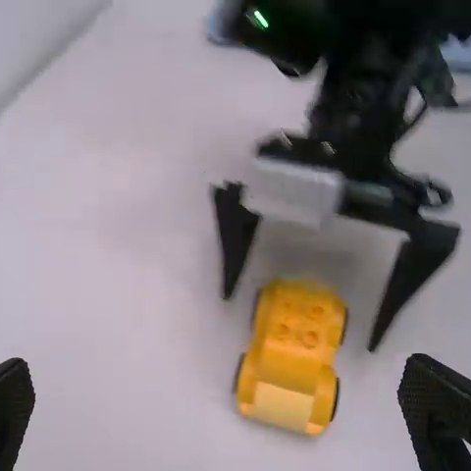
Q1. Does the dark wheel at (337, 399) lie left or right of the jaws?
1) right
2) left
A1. 1) right

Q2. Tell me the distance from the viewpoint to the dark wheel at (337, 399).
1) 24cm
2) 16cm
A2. 1) 24cm

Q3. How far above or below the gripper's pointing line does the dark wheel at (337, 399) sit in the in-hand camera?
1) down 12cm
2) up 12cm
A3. 1) down 12cm

